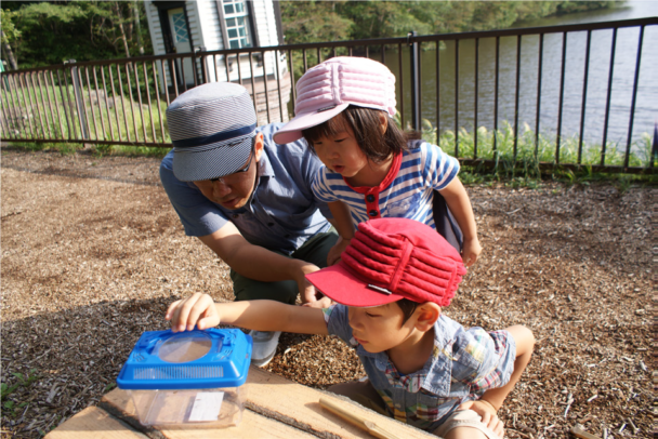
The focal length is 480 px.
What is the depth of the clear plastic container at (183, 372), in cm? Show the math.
Edges: (117, 377), (246, 377)
Physical span ≈ 32.0 cm
Span in pixels = 246 − 117 = 129 px
Distance = focal length × physical span / span in pixels = 480 × 32.0 / 129 = 119.1 cm
